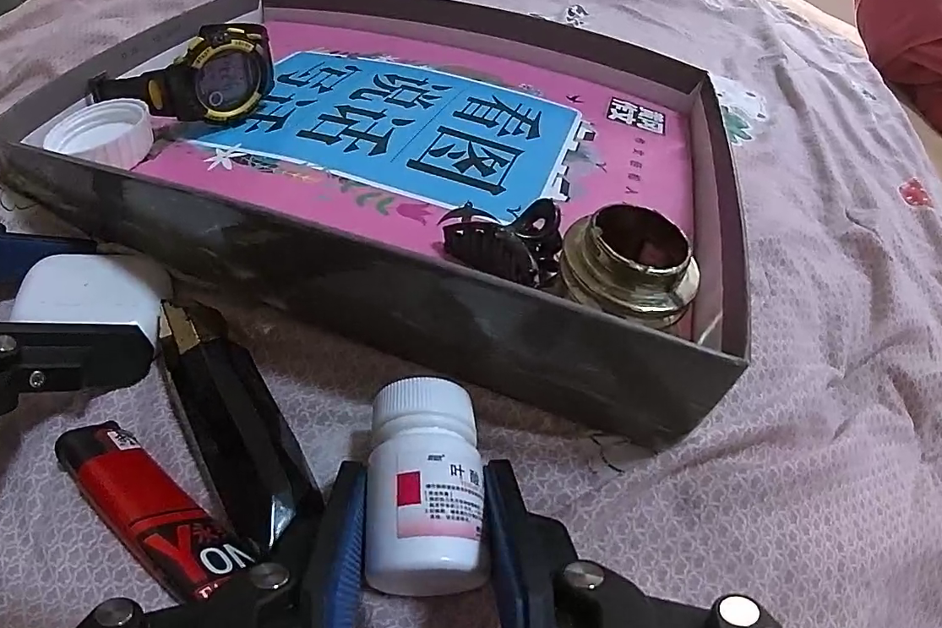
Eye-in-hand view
### please estimate depth for the box at pixel [356, 264]
A. 12 cm B. 7 cm
A

### In this picture, how far from the camera is the white pill bottle at pixel [426, 470]?
A. 10 cm B. 4 cm C. 6 cm D. 2 cm
A

### Would the white pill bottle at pixel [426, 470] make it through a 5 cm-wide passage?
A. Yes B. No
A

